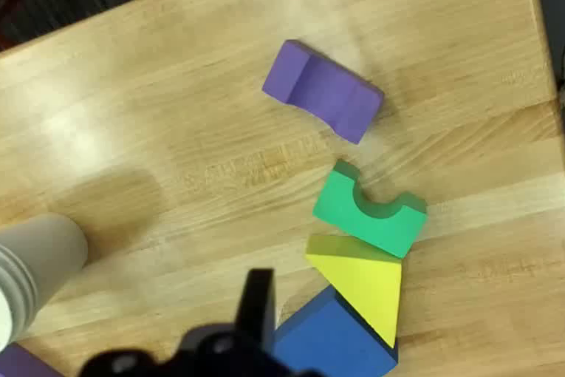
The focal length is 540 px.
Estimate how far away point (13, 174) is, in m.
0.452
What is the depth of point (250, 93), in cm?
40.3
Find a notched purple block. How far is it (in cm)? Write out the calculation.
Location: (324, 91)
Endpoints: (273, 62), (373, 119)
Size in the image = √((373 − 273)² + (119 − 62)²) = 115 px
Real size ≈ 7.6 cm
Distance from the camera = focal length × real size / size in the image = 540 × 7.6 / 115 = 35.7 cm
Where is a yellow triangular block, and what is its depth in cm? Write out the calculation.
Location: (373, 281)
Endpoints: (345, 299), (391, 255)
Size in the image = √((391 − 345)² + (299 − 255)²) = 64 px
Real size ≈ 4.8 cm
Distance from the camera = focal length × real size / size in the image = 540 × 4.8 / 64 = 40.5 cm
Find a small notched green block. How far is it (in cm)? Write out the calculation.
Location: (368, 228)
Endpoints: (323, 187), (420, 233)
Size in the image = √((420 − 323)² + (233 − 187)²) = 107 px
Real size ≈ 7.6 cm
Distance from the camera = focal length × real size / size in the image = 540 × 7.6 / 107 = 38.4 cm
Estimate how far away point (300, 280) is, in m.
0.450
